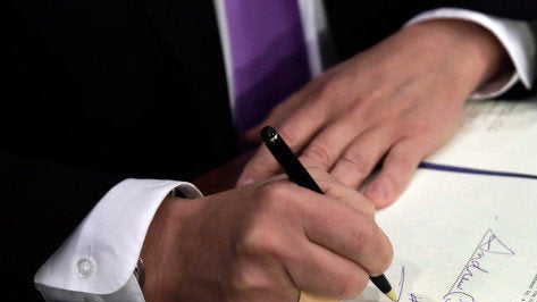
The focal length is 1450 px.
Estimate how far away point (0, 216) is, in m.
0.784
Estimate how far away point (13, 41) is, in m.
0.917
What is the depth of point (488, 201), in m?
0.847
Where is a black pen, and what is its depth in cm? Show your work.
Location: (308, 183)
Endpoints: (262, 128), (394, 301)
Apparent size = sqrt((394 - 262)^2 + (301 - 128)^2) = 218 px
Physical size ≈ 11.3 cm
Distance = focal length * physical size / apparent size = 1450 * 11.3 / 218 = 75.2 cm
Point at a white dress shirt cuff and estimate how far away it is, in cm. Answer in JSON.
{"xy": [107, 250], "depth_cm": 78.0}
